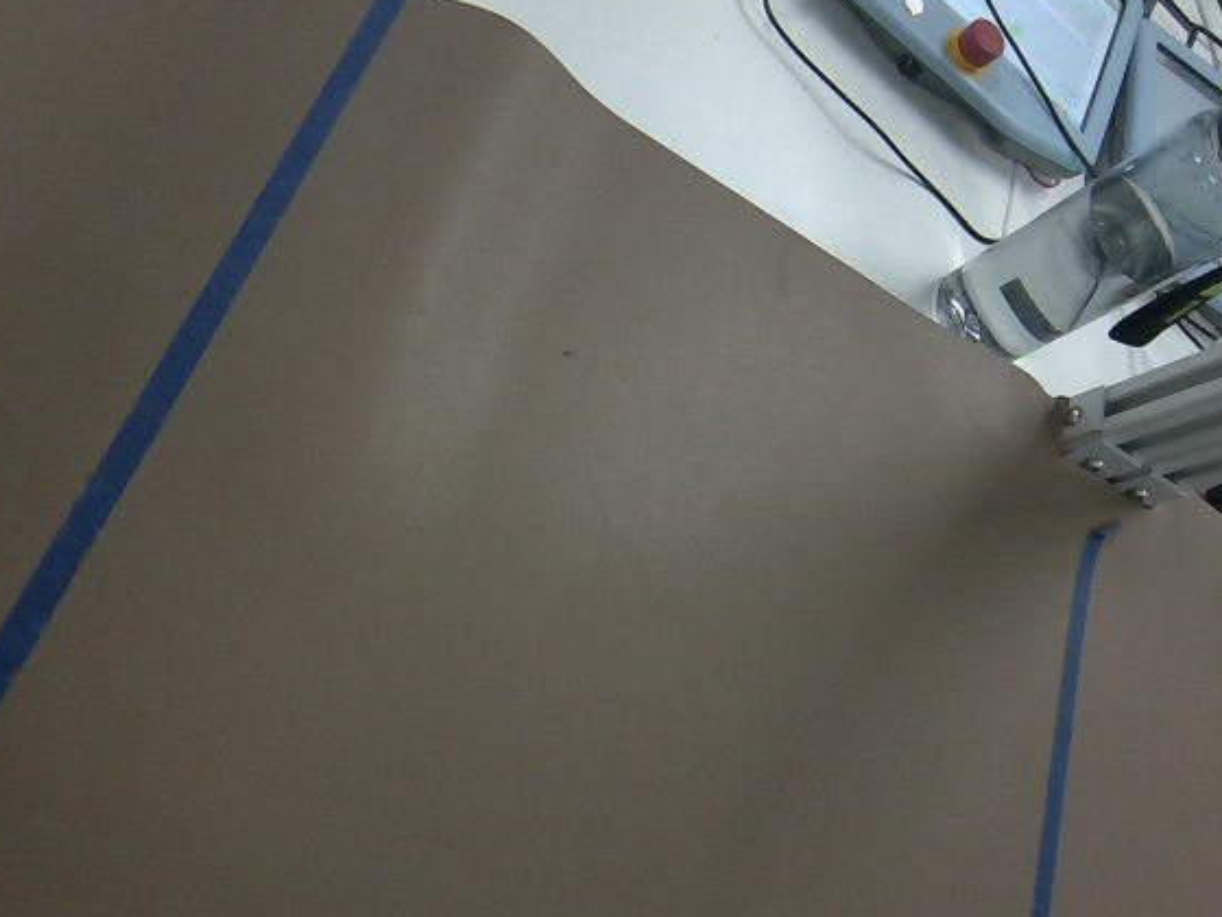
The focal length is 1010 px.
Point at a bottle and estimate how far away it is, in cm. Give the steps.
Location: (1177, 208)
Opposite edges: (1088, 184), (1147, 291)
Size in the image = sqrt((1147 - 1088)^2 + (291 - 184)^2) = 122 px
Physical size: about 6.6 cm
Distance from the camera = focal length * physical size / size in the image = 1010 * 6.6 / 122 = 54.6 cm
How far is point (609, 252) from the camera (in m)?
0.414
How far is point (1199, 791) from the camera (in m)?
0.479
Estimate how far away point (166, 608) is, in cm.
30.6
